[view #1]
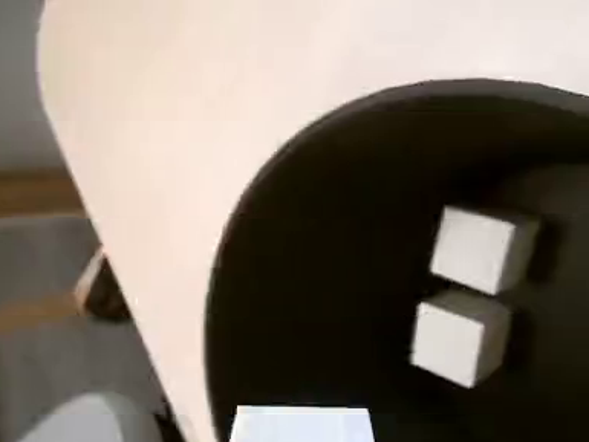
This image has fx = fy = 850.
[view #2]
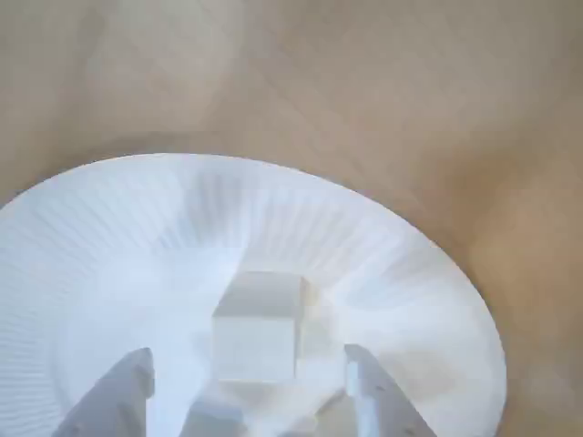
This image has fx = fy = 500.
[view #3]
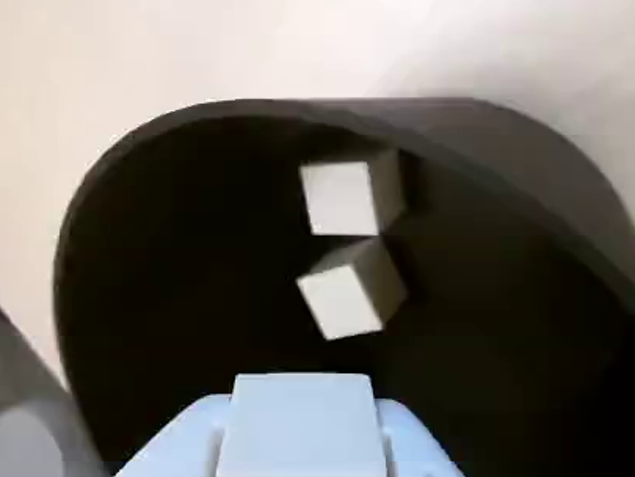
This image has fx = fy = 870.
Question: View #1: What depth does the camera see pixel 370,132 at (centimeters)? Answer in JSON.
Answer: {"answer_cm": 15.2}

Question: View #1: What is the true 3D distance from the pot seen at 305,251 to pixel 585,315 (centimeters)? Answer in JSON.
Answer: {"answer_cm": 7.8}

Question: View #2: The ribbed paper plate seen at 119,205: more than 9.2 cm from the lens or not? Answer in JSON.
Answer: {"answer": true}

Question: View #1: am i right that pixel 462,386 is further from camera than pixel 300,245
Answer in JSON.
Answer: {"answer": true}

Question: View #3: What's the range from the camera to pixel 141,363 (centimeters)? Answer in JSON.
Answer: {"answer_cm": 18.9}

